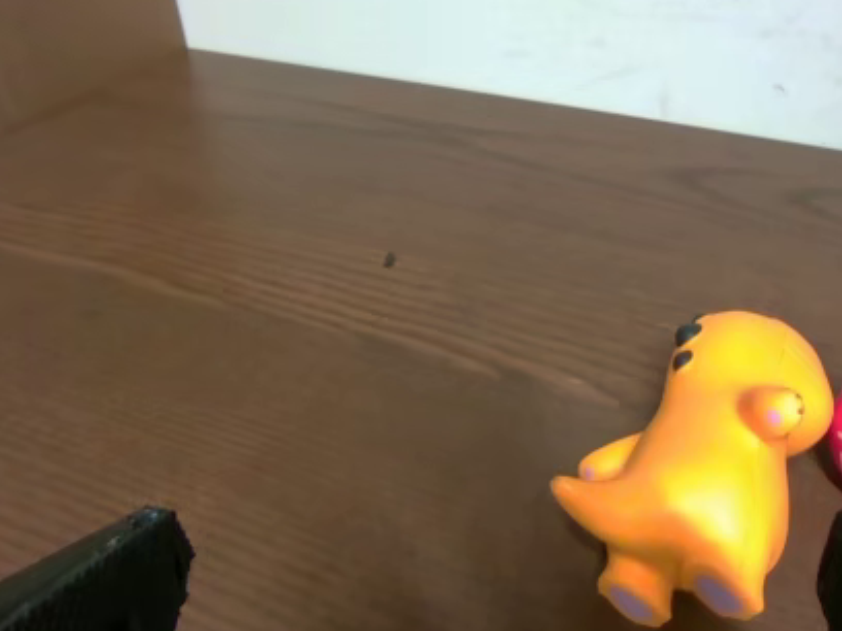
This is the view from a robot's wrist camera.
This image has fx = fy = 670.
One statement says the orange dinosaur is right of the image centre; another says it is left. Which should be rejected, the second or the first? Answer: the second
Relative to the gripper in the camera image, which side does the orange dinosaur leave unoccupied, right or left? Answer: left
